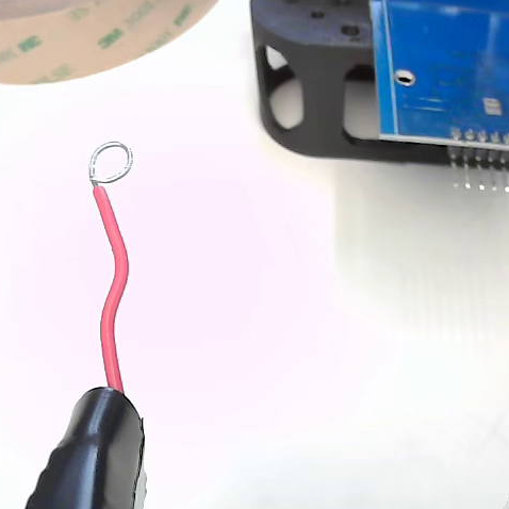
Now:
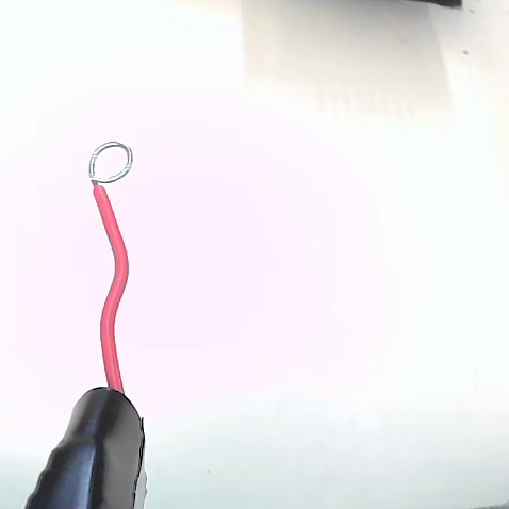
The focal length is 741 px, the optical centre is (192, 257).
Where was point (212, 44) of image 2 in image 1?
[313, 214]
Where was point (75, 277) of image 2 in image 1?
[181, 433]
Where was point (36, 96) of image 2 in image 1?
[151, 258]
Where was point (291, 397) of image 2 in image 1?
out of view
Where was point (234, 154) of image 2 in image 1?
[328, 326]
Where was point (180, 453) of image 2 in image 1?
out of view
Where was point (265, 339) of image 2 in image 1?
[341, 494]
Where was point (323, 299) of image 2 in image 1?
[394, 461]
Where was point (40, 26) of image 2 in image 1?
[154, 185]
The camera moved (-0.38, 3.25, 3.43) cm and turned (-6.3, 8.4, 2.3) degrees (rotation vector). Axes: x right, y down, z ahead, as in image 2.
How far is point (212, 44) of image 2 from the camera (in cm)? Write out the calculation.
Same point in image 1: (313, 214)
Lens distortion: too large to triangulate
Depth ≈ 29.9 cm
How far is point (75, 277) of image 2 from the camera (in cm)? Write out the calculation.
Same point in image 1: (181, 433)
Lens distortion: too large to triangulate
Depth ≈ 25.4 cm
